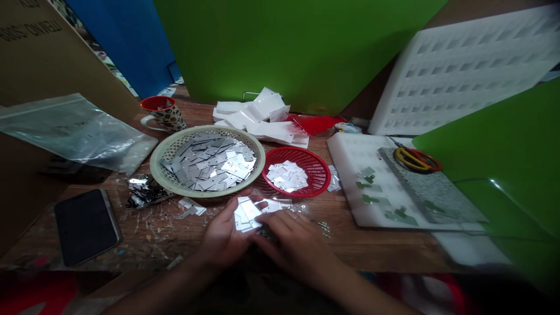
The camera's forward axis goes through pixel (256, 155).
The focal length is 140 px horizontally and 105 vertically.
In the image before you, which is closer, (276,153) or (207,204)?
(207,204)

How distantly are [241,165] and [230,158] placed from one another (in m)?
0.037

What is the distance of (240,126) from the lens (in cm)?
43.5

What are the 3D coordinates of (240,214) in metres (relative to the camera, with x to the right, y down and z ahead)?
(-0.030, 0.144, 0.255)

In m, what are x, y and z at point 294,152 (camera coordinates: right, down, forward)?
(0.104, -0.013, 0.381)

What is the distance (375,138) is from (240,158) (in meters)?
0.451

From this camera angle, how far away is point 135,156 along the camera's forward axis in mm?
345

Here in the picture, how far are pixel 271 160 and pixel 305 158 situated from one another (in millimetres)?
94

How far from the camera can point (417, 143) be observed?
0.432 meters

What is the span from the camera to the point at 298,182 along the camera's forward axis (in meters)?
0.361

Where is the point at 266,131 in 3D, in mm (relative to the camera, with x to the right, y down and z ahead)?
(31, -103, 425)

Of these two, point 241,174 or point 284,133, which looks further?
point 284,133

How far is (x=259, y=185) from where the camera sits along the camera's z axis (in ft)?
1.173

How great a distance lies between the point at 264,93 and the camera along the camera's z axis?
47.2 centimetres

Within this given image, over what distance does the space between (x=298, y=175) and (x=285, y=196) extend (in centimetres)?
8.4

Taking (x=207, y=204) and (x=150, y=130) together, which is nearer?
(x=207, y=204)

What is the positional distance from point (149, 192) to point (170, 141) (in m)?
0.152

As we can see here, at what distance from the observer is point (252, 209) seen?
10.24 inches

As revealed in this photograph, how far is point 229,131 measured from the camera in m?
0.361

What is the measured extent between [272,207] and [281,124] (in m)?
0.331

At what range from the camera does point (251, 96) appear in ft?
1.664
